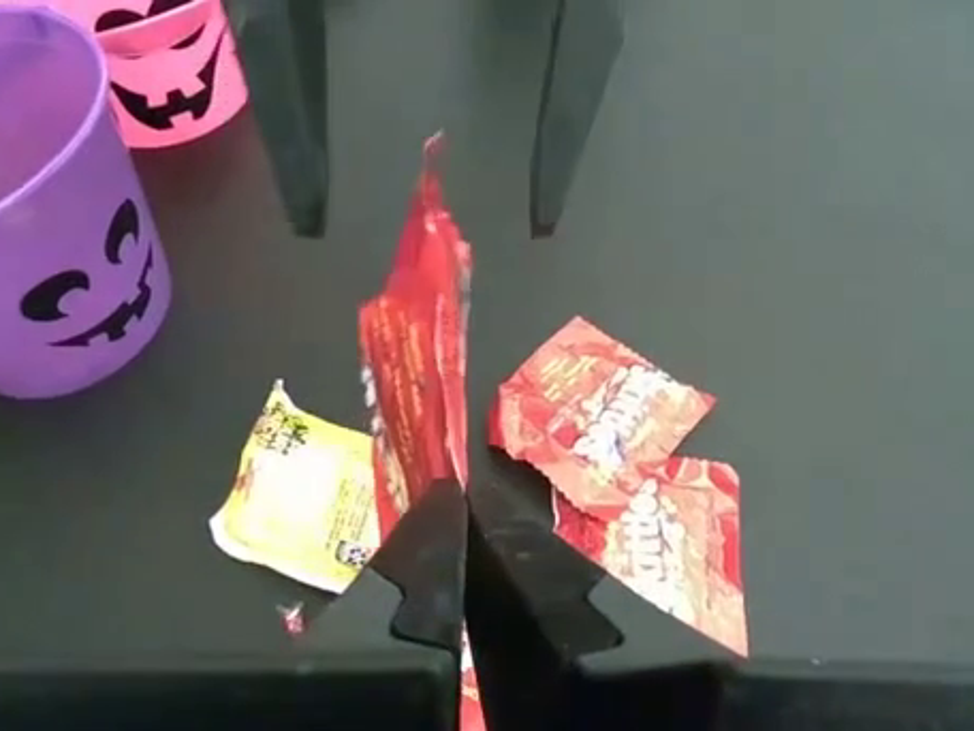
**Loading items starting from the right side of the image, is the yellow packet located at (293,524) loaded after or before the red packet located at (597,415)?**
After

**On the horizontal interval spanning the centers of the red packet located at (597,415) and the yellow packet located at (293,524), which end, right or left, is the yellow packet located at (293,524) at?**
Left

